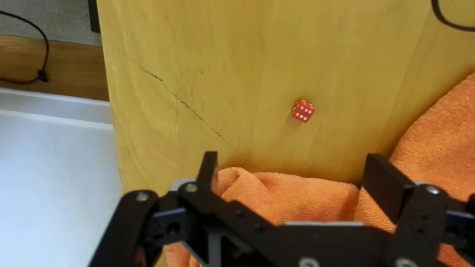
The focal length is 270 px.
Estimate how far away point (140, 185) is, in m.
0.31
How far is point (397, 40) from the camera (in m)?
0.22
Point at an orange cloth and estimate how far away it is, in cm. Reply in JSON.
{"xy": [432, 157], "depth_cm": 23.6}
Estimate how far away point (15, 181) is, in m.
0.70
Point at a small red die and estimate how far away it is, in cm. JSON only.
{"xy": [302, 109], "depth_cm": 25.0}
